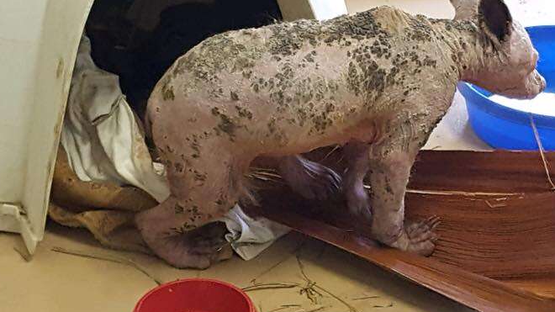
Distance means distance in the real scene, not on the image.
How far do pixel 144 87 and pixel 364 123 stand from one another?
974mm

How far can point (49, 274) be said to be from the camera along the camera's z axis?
2162mm

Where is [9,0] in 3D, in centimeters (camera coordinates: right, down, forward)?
(-61, -36, 212)

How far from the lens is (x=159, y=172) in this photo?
225 cm

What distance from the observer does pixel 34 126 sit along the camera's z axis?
2.17m

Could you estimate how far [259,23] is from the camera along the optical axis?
9.06 ft

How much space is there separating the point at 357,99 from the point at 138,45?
1115 millimetres

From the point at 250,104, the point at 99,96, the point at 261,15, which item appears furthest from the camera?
the point at 261,15

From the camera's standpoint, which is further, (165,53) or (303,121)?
(165,53)

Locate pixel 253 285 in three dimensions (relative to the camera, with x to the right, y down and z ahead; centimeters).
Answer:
(-6, 30, 213)

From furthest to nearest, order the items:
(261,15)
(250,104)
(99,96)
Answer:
(261,15), (99,96), (250,104)

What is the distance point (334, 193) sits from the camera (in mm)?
2322

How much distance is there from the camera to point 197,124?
6.24 ft

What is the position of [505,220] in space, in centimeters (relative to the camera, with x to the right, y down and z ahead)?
(54, 15, 211)

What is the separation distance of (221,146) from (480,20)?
2.17 ft

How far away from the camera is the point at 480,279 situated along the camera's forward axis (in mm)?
1946

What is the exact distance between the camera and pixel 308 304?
2060mm

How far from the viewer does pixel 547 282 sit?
193 cm

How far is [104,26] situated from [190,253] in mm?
989

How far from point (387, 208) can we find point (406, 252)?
0.12 m

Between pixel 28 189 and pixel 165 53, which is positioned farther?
pixel 165 53

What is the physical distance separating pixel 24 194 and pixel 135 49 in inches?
29.9

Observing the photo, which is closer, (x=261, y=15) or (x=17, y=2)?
(x=17, y=2)
